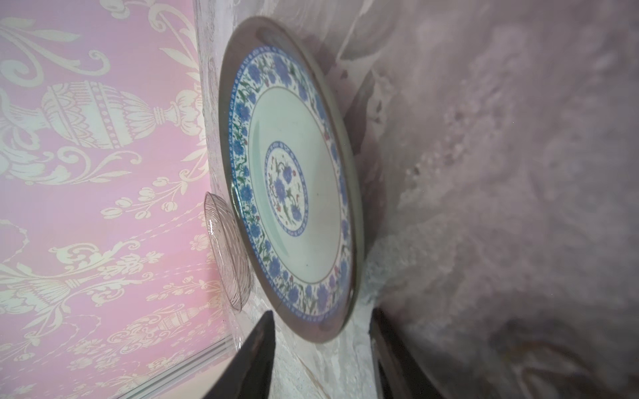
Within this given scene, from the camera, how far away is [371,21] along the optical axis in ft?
0.227

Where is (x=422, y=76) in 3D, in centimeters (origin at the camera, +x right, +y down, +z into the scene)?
(2.7, -3.0, 6.0)

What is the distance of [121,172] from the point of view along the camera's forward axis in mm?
321

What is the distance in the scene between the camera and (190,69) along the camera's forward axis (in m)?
0.295

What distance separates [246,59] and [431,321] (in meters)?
0.138

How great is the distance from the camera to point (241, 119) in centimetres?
15.4

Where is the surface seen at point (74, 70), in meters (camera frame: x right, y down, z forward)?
(-0.263, -0.124, 0.238)

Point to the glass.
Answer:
(228, 255)

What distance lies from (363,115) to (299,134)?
0.128ft

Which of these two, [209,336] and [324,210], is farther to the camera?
[209,336]

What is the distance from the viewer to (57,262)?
348mm

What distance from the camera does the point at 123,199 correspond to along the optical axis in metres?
0.345

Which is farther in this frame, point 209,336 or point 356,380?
point 209,336

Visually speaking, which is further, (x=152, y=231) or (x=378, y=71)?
(x=152, y=231)

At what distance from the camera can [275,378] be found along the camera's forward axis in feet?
0.903

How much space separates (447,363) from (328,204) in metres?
0.067

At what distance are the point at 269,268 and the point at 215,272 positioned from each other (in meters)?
0.503

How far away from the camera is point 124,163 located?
31.7cm
